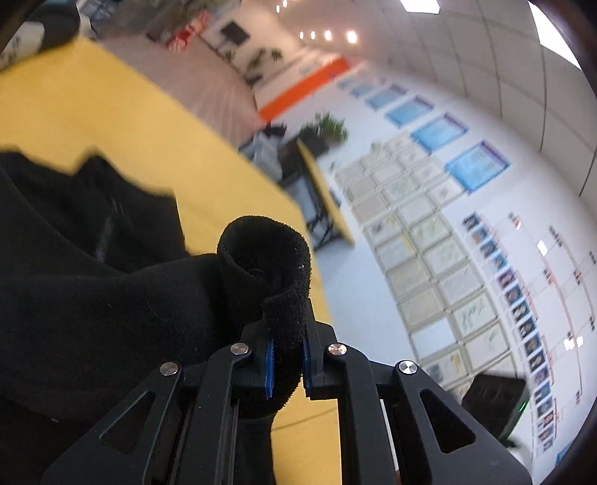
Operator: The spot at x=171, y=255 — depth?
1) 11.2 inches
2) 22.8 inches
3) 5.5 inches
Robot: 1)
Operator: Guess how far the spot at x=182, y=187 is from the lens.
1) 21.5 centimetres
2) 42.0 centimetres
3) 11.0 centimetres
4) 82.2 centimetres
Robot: 2)
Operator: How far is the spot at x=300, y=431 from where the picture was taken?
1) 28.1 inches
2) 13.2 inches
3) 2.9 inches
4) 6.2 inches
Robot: 2)
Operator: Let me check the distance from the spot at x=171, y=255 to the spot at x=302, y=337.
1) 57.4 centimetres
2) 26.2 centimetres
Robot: 2)
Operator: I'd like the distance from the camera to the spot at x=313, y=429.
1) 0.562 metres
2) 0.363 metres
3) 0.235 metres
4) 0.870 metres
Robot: 2)
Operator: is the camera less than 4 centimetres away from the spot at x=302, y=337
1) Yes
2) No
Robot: 2)
